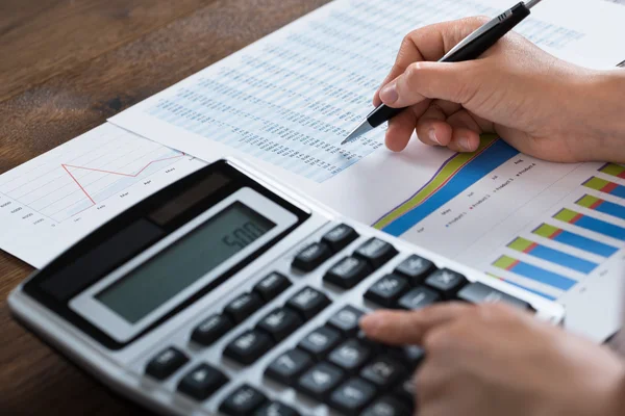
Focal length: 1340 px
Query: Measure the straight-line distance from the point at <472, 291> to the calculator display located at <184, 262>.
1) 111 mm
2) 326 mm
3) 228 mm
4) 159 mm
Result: 1
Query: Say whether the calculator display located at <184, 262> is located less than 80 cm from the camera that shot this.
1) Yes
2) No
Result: 1
